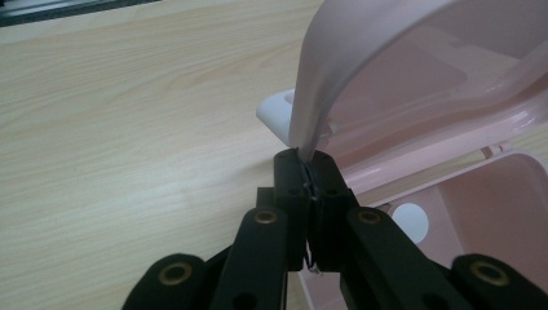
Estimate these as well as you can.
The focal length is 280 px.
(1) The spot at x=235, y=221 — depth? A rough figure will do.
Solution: about 31 centimeters
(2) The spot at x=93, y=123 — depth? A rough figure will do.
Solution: about 31 centimeters
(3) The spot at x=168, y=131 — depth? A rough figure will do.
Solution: about 32 centimeters
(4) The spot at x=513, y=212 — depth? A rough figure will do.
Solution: about 27 centimeters
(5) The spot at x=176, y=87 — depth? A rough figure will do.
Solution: about 33 centimeters
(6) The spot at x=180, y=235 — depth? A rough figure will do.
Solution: about 30 centimeters
